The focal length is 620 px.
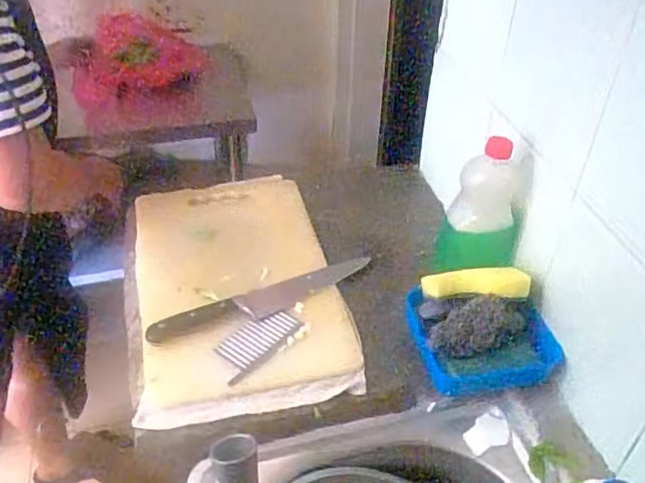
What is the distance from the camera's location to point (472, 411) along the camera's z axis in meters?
0.717

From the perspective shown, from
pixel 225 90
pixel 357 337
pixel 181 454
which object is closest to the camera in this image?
pixel 181 454

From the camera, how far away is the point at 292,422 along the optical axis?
2.290 ft

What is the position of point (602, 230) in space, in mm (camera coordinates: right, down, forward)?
(299, -11, 648)

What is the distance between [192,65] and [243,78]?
0.405 ft

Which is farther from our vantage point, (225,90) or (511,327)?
(225,90)

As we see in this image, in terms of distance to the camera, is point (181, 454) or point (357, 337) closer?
point (181, 454)

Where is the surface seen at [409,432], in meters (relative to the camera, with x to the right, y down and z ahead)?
(0.100, 0.219, 0.705)

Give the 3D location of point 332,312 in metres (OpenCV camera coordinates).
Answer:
(0.014, 0.093, 0.810)

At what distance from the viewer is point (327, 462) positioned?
2.241 feet

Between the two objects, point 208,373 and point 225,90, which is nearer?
point 208,373

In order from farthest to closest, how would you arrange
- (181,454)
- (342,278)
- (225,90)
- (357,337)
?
(225,90) > (342,278) > (357,337) > (181,454)

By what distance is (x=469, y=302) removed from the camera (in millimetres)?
721

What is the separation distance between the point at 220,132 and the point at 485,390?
94.5 centimetres

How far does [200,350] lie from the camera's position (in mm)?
754

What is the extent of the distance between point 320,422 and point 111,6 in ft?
3.714

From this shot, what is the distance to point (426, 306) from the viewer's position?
0.741m

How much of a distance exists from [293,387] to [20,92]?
0.503 metres

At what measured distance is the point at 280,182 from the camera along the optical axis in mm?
1065

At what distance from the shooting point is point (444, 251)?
2.655ft

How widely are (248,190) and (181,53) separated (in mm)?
523

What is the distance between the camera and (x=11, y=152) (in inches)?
31.43

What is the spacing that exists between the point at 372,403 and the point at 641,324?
0.302m
